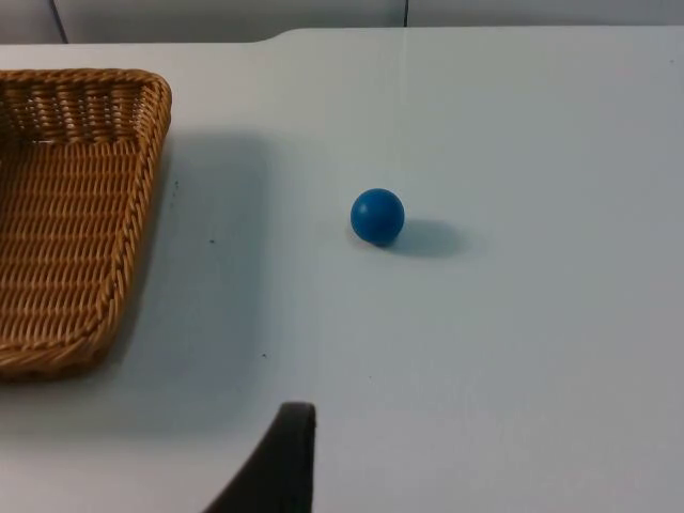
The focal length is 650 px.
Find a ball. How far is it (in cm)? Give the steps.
Pixel: (376, 217)
Edge pixels: (352, 204), (402, 227)
Size in the image = sqrt((402 - 352)**2 + (227 - 204)**2) = 55 px
True size ~ 4.3 cm
Depth = focal length * true size / size in the image = 650 * 4.3 / 55 = 50.8 cm
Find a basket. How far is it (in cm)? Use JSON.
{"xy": [140, 214], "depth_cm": 48.1}
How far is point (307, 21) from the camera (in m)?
0.761
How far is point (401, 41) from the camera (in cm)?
71.7
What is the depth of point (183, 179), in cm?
57.1
